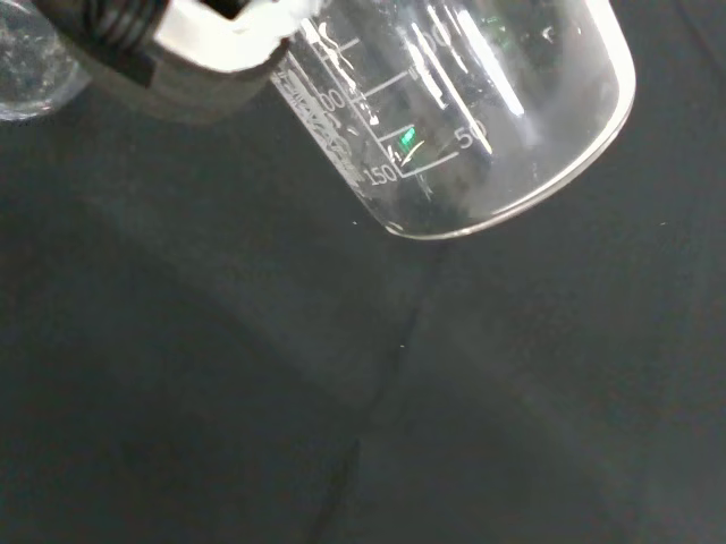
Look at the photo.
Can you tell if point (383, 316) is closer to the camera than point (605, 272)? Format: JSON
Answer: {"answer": true}
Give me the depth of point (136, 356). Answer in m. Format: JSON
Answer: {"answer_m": 0.251}
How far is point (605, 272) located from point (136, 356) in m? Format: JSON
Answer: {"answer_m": 0.301}
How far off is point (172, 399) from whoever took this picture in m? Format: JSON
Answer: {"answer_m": 0.258}
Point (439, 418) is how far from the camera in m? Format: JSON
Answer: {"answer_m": 0.340}
